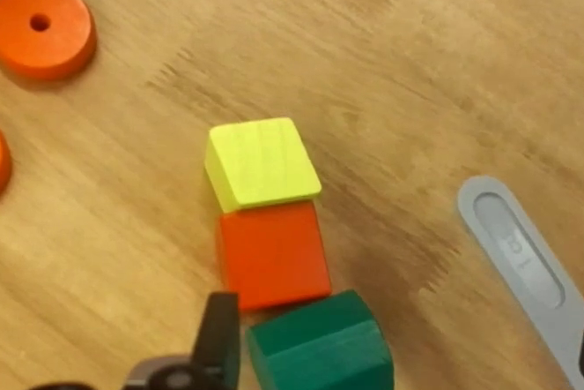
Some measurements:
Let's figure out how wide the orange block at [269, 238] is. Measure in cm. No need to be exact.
3 cm
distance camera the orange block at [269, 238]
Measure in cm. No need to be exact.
21 cm
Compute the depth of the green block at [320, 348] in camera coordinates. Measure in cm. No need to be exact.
20 cm
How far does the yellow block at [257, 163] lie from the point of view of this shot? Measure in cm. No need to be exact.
21 cm
